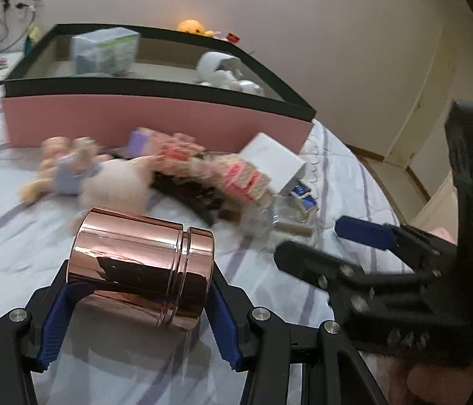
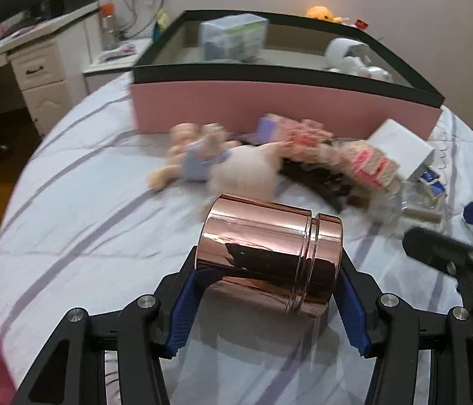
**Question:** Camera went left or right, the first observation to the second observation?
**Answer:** left

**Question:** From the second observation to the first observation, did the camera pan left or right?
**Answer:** right

